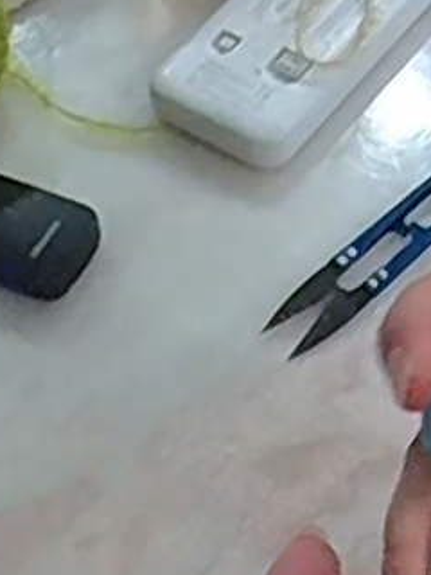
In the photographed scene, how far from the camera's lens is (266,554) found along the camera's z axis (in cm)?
34.3

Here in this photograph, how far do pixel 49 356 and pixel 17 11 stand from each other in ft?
0.603

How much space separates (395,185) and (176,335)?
0.098 metres

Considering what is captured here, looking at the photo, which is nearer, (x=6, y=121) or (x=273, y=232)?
(x=273, y=232)

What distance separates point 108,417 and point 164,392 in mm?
20

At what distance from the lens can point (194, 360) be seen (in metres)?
0.382

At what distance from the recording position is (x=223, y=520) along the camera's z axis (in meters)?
0.351

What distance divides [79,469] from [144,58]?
18.8 cm

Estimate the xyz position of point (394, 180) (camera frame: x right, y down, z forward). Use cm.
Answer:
(6.7, -4.0, 40.7)

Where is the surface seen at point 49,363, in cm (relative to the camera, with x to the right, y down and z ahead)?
(-5.7, 2.5, 38.6)

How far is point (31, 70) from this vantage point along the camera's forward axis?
1.534ft

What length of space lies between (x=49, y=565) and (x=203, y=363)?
0.265 ft

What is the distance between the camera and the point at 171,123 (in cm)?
44.1

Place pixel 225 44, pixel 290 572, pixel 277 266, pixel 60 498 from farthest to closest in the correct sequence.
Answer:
pixel 225 44 > pixel 277 266 > pixel 60 498 > pixel 290 572

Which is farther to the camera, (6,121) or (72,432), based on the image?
(6,121)

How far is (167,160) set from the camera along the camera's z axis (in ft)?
1.410

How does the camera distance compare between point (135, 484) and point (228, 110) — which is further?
point (228, 110)

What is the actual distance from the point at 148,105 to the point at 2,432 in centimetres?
14.7

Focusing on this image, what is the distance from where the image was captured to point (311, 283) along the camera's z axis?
0.391m

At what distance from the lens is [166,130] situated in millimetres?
439

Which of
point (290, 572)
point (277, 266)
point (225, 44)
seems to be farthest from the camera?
point (225, 44)

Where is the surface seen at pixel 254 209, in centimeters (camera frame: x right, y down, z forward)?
(1.4, -2.9, 41.1)

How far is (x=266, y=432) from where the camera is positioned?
36.5 cm
